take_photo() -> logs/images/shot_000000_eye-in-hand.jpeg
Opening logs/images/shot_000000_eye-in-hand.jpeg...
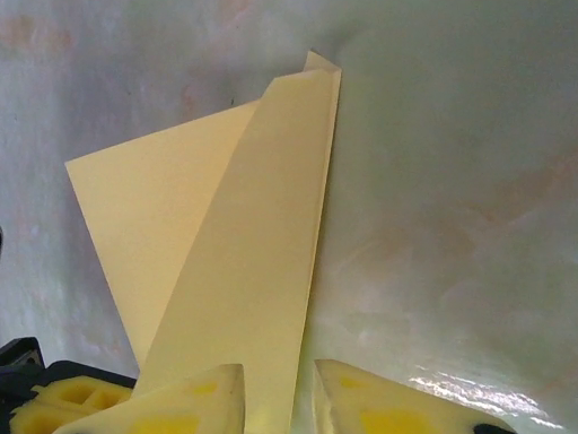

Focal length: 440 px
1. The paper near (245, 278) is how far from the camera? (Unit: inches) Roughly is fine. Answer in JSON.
{"result_in": 5}
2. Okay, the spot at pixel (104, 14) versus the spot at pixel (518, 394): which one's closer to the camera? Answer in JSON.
{"result": "spot at pixel (518, 394)"}
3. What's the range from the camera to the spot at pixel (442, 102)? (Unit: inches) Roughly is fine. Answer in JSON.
{"result_in": 4}
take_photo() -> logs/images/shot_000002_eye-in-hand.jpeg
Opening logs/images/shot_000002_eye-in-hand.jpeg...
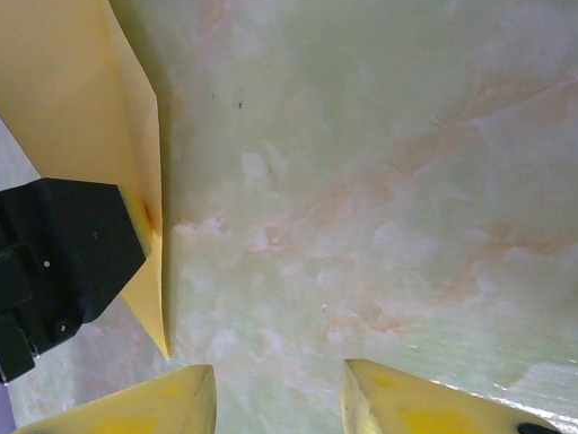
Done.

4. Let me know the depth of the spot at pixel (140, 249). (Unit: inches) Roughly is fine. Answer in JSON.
{"result_in": 8}
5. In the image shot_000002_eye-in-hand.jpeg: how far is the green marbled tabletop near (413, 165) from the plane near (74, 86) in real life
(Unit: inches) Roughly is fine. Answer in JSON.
{"result_in": 7}
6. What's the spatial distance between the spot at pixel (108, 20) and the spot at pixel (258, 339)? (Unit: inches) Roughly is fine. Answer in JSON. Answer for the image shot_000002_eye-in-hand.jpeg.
{"result_in": 7}
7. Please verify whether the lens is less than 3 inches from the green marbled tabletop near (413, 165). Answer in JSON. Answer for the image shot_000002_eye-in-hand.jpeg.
{"result": false}
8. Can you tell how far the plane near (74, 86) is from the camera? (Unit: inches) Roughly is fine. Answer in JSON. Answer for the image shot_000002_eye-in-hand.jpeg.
{"result_in": 8}
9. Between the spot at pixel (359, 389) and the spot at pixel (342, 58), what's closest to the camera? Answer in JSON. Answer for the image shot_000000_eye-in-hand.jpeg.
{"result": "spot at pixel (359, 389)"}
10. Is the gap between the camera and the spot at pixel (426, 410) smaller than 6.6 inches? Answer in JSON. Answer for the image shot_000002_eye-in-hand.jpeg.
{"result": true}
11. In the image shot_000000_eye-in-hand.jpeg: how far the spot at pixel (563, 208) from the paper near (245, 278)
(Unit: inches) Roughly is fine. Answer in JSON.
{"result_in": 3}
